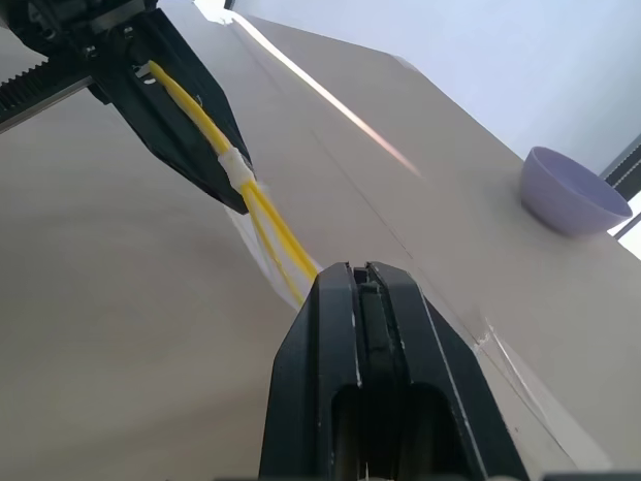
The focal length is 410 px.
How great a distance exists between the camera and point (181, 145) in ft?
0.497

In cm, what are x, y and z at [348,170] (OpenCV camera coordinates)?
(2.6, -6.6, 38.3)

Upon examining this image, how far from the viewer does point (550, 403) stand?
0.266m

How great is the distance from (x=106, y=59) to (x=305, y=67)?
430 millimetres

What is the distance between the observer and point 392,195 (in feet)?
1.263

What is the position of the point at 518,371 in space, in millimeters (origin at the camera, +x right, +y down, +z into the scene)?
(136, 90, 277)

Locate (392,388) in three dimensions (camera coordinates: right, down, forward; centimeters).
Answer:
(1.1, 2.2, 6.1)

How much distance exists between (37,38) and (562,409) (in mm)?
342

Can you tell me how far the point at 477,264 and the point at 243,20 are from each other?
477mm

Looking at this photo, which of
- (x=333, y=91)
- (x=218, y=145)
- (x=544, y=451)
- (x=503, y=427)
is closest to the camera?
(x=503, y=427)

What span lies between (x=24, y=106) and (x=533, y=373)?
1.052 feet

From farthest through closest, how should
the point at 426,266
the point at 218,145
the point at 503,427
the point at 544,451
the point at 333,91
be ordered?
the point at 333,91 → the point at 426,266 → the point at 544,451 → the point at 218,145 → the point at 503,427

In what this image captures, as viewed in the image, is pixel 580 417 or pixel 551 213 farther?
pixel 551 213

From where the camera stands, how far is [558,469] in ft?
0.756

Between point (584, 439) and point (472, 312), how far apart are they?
0.339 feet

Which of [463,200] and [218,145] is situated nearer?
[218,145]

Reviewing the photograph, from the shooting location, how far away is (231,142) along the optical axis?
0.512ft

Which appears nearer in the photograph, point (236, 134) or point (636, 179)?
point (236, 134)

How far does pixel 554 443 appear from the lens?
24.3 cm

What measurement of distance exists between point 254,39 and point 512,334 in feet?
1.561

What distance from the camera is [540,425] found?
0.816ft

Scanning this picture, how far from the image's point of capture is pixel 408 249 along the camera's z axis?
329mm

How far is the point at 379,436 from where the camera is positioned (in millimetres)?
62
